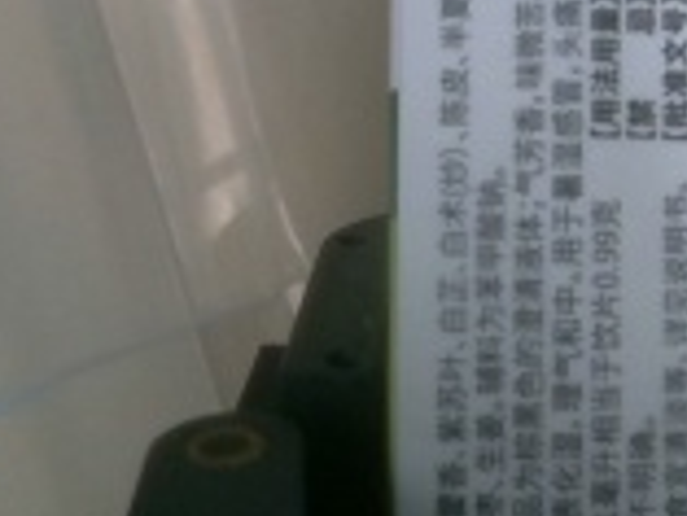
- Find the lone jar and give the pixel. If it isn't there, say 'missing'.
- missing
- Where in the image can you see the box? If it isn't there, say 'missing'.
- 588,229
